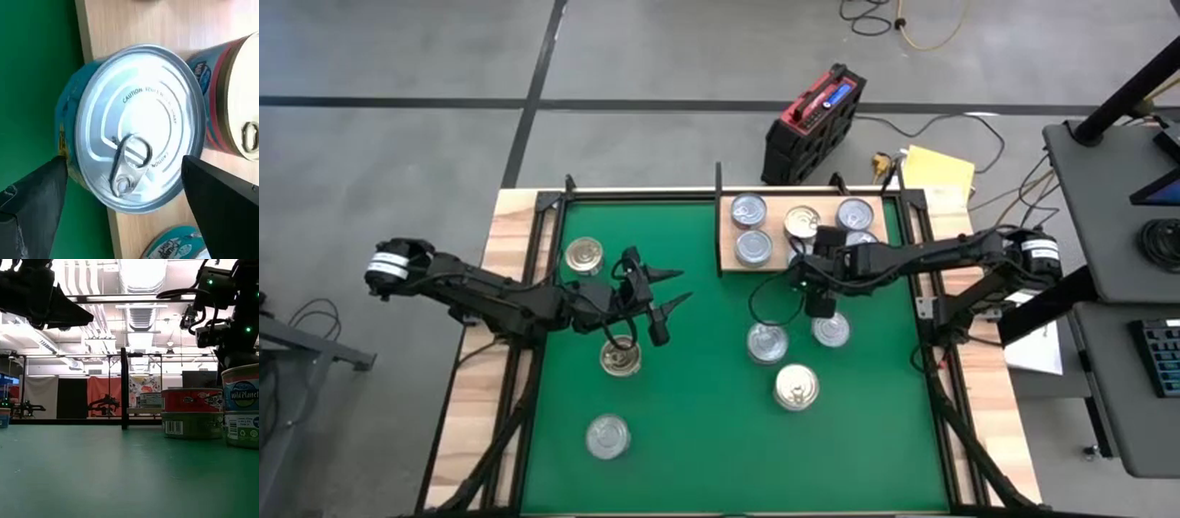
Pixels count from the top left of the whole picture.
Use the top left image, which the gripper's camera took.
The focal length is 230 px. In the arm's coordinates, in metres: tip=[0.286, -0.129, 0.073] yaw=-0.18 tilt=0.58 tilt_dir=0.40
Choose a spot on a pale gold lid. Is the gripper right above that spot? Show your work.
Pale gold lid: at (256, 93)
Where the gripper would land: (124, 165)
Error right in the picture ≈ 0.100 m
Error up in the picture ≈ 0.039 m
Picture right, in the arm's axes = (cos(yaw), sin(yaw)) = (cos(-0.18), sin(-0.18)) = (0.984, -0.179)
Picture up, in the arm's axes = (-sin(yaw), cos(yaw)) = (0.179, 0.984)
Move = error right × picture right + error up × picture up = 0.100 × (0.984, -0.179) + 0.039 × (0.179, 0.984) = (0.105, 0.020) m
Target = tip + move = (0.286, -0.129) + (0.105, 0.020) = (0.391, -0.109) m
Length of the move = √(0.105² + 0.020²) = 0.107 m
Lined up (within 0.02 m)? 0.107 ≥ 0.02, so no
